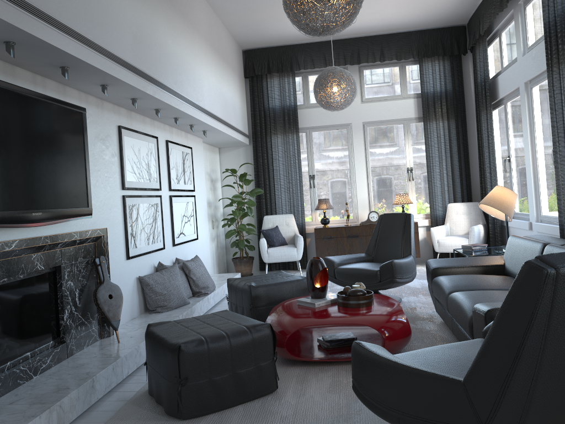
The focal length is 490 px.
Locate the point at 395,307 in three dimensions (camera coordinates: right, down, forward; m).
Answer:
(0.74, 0.75, 3.19)

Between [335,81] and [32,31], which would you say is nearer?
[32,31]

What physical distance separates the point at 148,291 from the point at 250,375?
1.87m

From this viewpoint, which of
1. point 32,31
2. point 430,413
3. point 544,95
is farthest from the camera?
point 544,95

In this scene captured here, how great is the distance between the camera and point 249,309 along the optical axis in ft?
12.7

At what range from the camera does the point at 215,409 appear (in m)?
2.41

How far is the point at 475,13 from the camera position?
20.6 feet

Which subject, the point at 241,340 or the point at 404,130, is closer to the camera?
the point at 241,340

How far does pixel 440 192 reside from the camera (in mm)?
6891

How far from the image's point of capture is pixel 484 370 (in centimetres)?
145

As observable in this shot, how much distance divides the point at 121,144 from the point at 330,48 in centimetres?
406

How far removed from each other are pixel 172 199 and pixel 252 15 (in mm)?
2537

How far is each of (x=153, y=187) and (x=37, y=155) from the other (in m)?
1.85

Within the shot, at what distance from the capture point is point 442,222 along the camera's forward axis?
688cm

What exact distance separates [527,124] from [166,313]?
161 inches

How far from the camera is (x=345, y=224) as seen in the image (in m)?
7.19

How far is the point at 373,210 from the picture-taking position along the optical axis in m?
7.13

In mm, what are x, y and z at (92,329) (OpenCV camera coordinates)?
(-1280, 924, 3302)

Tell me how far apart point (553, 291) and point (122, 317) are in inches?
128

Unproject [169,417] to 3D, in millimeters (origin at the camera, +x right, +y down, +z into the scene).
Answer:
(-558, 1105, 2405)

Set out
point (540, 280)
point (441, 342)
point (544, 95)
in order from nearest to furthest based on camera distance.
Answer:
point (540, 280) → point (441, 342) → point (544, 95)

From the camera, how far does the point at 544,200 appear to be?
499 centimetres

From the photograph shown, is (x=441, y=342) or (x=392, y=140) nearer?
(x=441, y=342)
